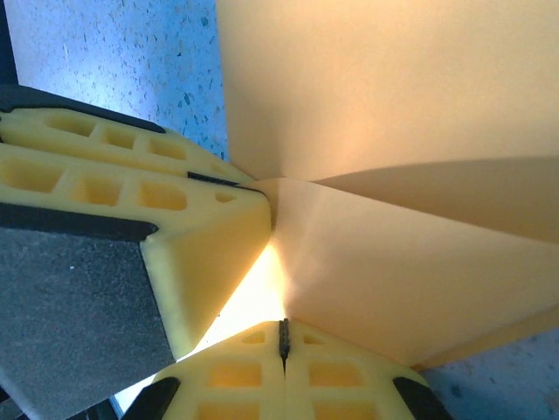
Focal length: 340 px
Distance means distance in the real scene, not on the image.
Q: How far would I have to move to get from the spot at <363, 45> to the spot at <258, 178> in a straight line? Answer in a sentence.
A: The direct distance between the spot at <363, 45> and the spot at <258, 178> works out to 4.5 cm.
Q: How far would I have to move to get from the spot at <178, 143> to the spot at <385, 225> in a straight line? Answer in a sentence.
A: The direct distance between the spot at <178, 143> and the spot at <385, 225> works out to 6.1 cm.
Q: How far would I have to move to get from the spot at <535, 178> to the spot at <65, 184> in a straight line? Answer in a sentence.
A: The direct distance between the spot at <535, 178> and the spot at <65, 184> works out to 7.7 cm.
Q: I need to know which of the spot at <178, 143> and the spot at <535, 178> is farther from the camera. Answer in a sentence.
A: Depth comparison of the spot at <178, 143> and the spot at <535, 178>: the farther is the spot at <178, 143>.
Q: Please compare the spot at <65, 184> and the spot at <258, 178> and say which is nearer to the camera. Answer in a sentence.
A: From the camera's viewpoint, the closer of the spot at <65, 184> and the spot at <258, 178> is the spot at <65, 184>.
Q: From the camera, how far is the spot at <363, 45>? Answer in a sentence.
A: Seen from the camera, the spot at <363, 45> lies at a depth of 6.6 cm.
